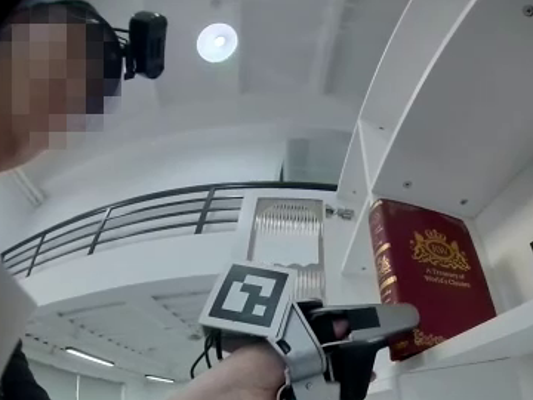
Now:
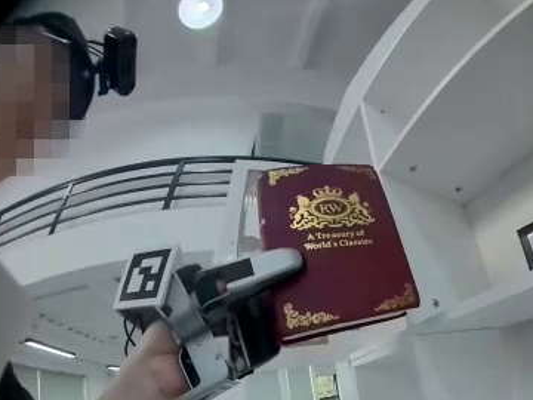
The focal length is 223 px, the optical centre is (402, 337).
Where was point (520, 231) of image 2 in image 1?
out of view
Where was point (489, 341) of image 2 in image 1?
[500, 375]
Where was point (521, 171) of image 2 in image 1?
[532, 174]
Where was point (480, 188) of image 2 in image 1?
[489, 199]
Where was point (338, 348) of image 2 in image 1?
hidden
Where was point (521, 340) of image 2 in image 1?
out of view
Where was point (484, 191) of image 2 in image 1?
[494, 202]
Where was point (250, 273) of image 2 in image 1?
moved
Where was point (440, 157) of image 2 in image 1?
[436, 169]
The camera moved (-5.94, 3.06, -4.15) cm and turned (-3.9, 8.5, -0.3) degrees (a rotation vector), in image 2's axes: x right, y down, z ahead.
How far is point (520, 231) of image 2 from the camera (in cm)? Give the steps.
Match in image 1: out of view, so can't triangulate
Estimated depth ≈ 37.6 cm
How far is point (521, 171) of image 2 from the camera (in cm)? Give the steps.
Match in image 1: (532, 174)
Lens distortion: too large to triangulate
Estimated depth ≈ 36.6 cm
